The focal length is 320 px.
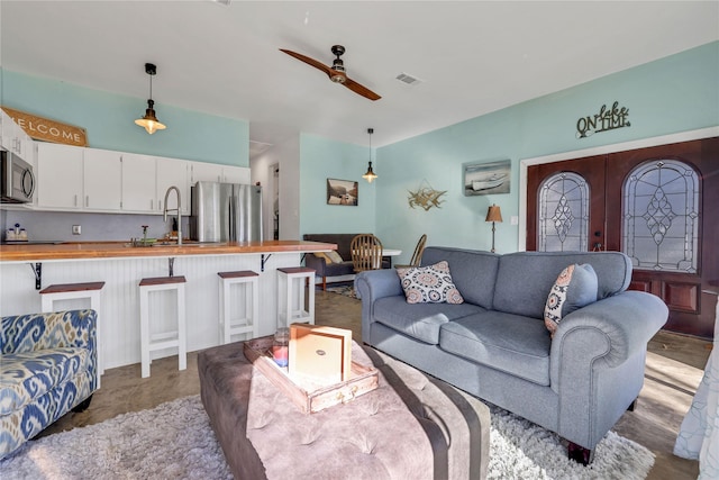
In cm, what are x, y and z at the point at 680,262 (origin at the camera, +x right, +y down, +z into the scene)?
(325, 23, 322)

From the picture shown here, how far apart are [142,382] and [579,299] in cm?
284

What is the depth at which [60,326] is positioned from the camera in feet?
5.86

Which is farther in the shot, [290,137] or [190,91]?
[290,137]

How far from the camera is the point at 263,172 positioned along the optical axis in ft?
24.8

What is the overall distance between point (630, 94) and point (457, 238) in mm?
2774

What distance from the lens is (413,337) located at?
224 centimetres

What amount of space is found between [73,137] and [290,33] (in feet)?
10.1

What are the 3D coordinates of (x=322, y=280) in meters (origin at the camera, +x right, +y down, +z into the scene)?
(-0.62, 0.69, 5.41)

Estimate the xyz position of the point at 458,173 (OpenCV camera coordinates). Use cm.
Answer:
(166, -111, 530)

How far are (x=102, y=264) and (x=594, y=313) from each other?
3.15 m

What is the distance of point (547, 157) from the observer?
416 centimetres

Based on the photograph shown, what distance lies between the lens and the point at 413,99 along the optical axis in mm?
4332

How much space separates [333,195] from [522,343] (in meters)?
5.17

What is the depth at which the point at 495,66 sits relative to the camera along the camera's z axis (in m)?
3.44

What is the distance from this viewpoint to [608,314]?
4.61 feet

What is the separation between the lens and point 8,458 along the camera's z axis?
1.44 m

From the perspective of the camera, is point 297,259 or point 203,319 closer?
point 203,319

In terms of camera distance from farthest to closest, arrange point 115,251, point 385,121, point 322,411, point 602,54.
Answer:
point 385,121
point 602,54
point 115,251
point 322,411

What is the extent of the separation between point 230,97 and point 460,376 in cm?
424

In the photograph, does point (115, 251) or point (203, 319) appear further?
point (203, 319)

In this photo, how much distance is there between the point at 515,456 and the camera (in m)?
1.47

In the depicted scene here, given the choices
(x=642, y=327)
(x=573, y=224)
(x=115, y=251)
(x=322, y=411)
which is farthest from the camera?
(x=573, y=224)
